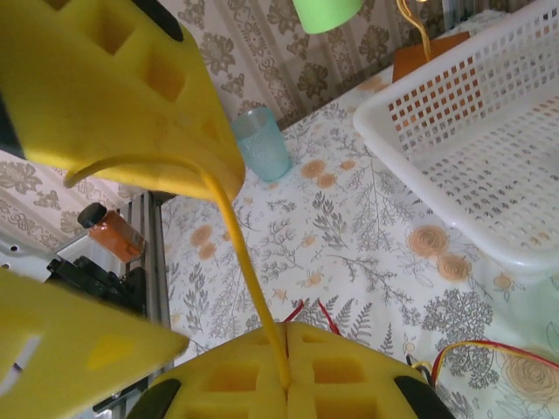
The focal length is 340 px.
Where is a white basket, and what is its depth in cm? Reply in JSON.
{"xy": [465, 128], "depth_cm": 42.7}
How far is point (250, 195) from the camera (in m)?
0.549
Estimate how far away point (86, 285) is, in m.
0.376
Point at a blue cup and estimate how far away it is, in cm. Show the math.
Position in the image: (260, 143)
Opposite edges: (247, 112), (276, 178)
Apparent size = √((276 - 247)² + (178 - 112)²) = 72 px
True size ≈ 11.1 cm
Depth = focal length · true size / apparent size = 340 · 11.1 / 72 = 52.4 cm
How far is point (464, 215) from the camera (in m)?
0.247
